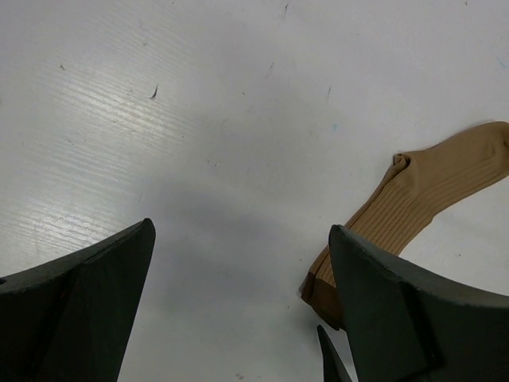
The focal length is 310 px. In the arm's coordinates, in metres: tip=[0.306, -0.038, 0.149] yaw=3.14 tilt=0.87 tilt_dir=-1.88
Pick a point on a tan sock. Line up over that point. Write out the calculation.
Tan sock: at (426, 181)
Going straight down, the gripper lands at: (195, 202)
Error right in the image ≈ 0.259 m
Error up in the image ≈ 0.020 m
Image right, in the arm's axes = (cos(yaw), sin(yaw)) = (cos(3.14), sin(3.14)) = (-1.000, 0.002)
Image up, in the arm's axes = (-sin(yaw), cos(yaw)) = (-0.002, -1.000)
Move = error right × image right + error up × image up = 0.259 × (-1.000, 0.002) + 0.020 × (-0.002, -1.000) = (-0.259, -0.019) m
Goal = tip + move = (0.306, -0.038) + (-0.259, -0.019) = (0.047, -0.057) m
Distance to move = √((-0.259)² + (-0.019)²) = 0.260 m
Already lined up (within 0.02 m)? 0.260 ≥ 0.02, so no
